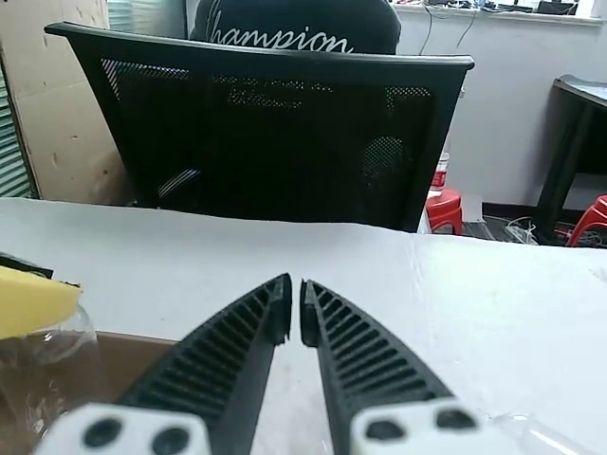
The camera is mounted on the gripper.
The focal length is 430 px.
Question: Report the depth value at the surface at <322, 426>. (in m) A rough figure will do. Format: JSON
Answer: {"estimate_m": 0.26}

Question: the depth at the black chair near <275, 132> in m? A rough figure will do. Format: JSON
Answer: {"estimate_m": 0.51}

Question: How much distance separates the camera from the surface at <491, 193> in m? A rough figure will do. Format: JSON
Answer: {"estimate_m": 2.08}

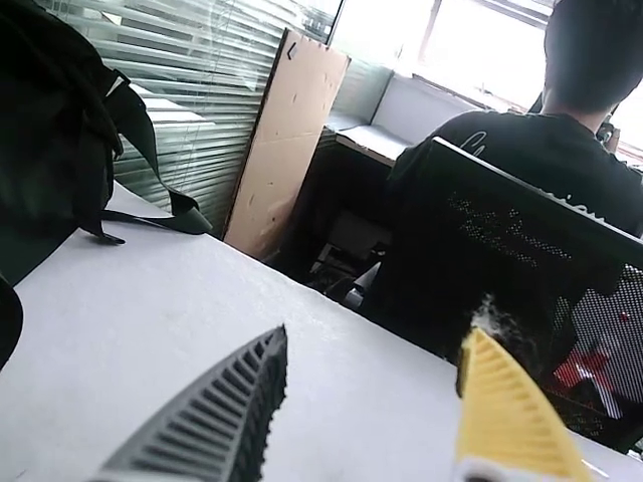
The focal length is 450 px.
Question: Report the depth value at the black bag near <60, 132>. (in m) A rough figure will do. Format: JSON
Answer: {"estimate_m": 0.43}

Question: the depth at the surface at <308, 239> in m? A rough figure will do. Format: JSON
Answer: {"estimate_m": 1.96}

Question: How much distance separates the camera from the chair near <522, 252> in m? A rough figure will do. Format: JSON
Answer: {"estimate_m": 0.58}

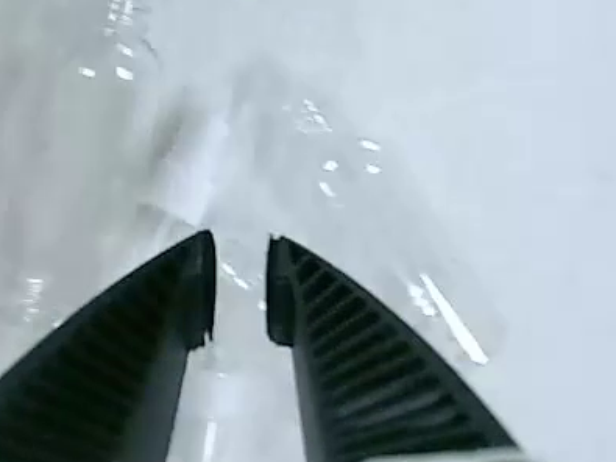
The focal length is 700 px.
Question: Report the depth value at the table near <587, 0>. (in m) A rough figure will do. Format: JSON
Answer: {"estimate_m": 0.31}

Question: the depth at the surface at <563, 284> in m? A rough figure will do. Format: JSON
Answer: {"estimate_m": 0.30}

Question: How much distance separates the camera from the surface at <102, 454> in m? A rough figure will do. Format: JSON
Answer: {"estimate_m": 0.09}

